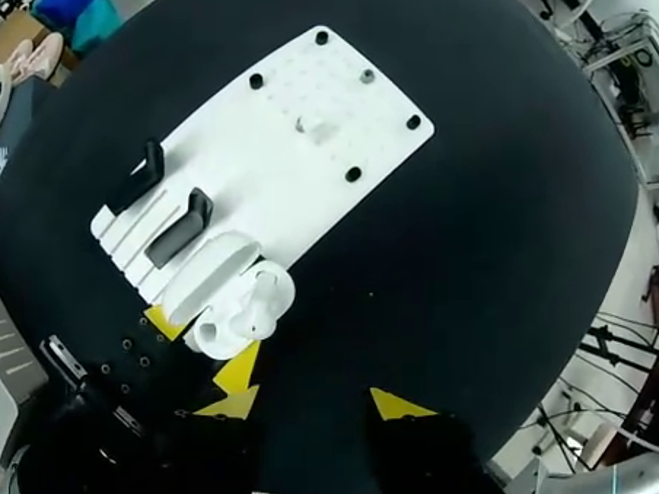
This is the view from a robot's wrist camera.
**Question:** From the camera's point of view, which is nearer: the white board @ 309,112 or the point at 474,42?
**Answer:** Of the white board @ 309,112 and the point at 474,42, the one in front from the camera's view is the white board @ 309,112.

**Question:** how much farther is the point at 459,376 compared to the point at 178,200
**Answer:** Taking the point at 178,200 as the reference, the point at 459,376 is farther away by 1.9 in.

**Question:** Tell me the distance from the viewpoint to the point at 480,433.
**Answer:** Measured from the camera, the point at 480,433 is 11.3 in away.

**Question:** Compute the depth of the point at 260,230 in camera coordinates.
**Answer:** Along the camera's viewing axis, the point at 260,230 is 9.6 in out.

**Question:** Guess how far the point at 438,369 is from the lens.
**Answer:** From where the picture was taken, the point at 438,369 is about 10.9 in away.

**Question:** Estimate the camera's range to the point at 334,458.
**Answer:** Seen from the camera, the point at 334,458 lies at a depth of 10.2 in.

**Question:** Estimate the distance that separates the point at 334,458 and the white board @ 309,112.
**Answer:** Between the point at 334,458 and the white board @ 309,112, the distance is 13.1 in.

